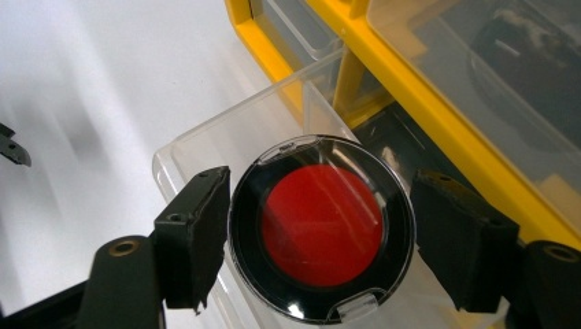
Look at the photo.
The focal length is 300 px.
Q1. Quick check: width of the round red compact? (in inches)
A1. roughly 2.0 inches

